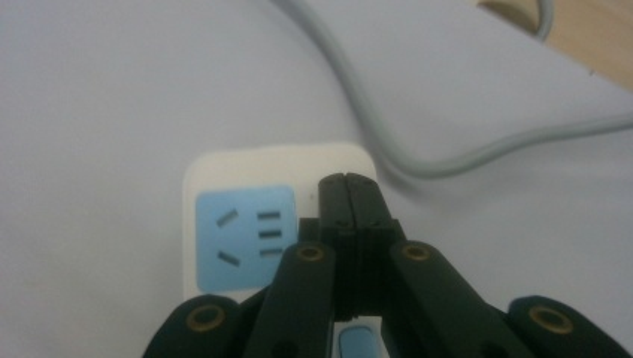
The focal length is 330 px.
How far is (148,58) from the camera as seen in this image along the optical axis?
159 mm

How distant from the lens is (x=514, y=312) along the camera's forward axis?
57 mm

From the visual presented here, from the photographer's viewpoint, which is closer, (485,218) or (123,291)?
(123,291)

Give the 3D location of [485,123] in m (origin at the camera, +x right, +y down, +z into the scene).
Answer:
(0.087, -0.029, 0.166)

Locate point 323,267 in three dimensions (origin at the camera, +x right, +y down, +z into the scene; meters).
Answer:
(0.002, 0.019, 0.068)

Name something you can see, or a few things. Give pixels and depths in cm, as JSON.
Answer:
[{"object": "power strip", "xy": [254, 169], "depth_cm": 11.9}, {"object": "blue socket panel", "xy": [244, 237], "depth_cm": 11.2}]

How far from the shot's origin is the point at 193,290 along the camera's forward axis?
0.351 ft

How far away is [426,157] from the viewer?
6.22 inches

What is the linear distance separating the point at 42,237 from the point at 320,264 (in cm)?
13.3

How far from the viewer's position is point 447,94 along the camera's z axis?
0.551 feet

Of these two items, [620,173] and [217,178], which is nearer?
[217,178]

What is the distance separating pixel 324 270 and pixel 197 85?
0.412 feet

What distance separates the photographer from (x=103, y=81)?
154 mm

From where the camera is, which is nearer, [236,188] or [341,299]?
[341,299]

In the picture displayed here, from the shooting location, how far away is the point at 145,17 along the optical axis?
164 mm

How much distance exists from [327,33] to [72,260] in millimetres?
156

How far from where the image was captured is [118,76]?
15.5 centimetres

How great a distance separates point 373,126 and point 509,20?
5.41 inches
